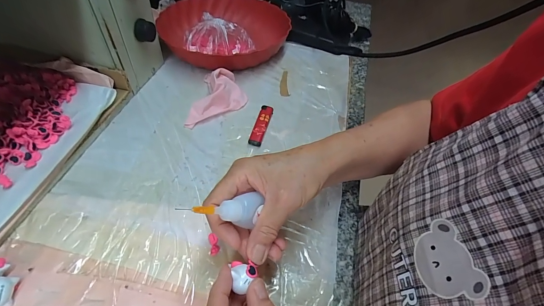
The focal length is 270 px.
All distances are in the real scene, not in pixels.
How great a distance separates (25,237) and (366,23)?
79.9 cm

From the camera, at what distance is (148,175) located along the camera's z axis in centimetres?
33.2

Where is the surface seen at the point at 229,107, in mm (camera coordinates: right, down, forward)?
(-66, -71, 417)

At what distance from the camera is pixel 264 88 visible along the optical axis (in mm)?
466

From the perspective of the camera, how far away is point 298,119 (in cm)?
42.2

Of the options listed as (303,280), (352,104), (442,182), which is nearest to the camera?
(442,182)

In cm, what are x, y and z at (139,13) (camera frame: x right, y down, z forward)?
(-19.2, -20.3, 39.1)

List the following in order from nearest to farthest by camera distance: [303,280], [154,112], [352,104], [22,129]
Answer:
[303,280], [22,129], [154,112], [352,104]

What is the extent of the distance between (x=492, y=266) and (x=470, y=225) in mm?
25

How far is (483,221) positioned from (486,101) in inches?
4.46

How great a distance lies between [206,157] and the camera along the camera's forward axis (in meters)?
0.360

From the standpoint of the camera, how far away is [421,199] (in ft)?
0.720

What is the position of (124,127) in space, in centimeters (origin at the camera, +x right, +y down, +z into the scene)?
(-21.2, -3.7, 38.7)

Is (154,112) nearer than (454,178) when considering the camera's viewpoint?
No

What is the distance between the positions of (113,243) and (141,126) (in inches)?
6.92

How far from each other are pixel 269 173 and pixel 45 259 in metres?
0.239

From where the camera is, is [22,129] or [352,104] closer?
[22,129]

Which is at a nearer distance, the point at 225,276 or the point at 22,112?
the point at 225,276

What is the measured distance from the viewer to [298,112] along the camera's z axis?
0.432 m

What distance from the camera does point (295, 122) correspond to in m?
0.418

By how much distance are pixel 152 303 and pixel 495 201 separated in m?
0.284

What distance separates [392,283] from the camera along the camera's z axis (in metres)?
0.214

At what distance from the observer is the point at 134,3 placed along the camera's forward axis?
1.231ft
